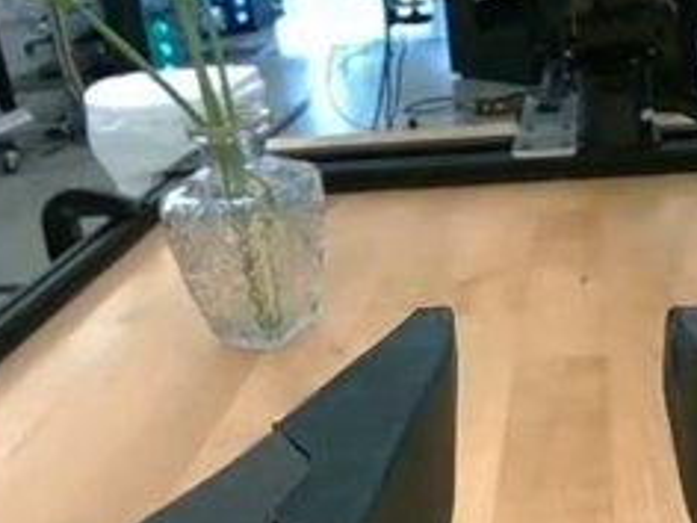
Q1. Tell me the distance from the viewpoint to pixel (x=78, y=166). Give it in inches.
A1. I'd say 174.1 in.

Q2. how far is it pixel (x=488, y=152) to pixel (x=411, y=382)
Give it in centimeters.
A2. Approximately 73.2 cm.

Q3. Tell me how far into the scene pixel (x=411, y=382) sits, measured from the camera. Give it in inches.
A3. Depth: 3.4 in.

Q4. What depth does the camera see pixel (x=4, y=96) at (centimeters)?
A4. 490.8 cm from the camera.

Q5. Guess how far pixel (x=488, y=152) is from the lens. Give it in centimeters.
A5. Roughly 80.1 cm.

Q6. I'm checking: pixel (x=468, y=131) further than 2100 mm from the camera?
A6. no

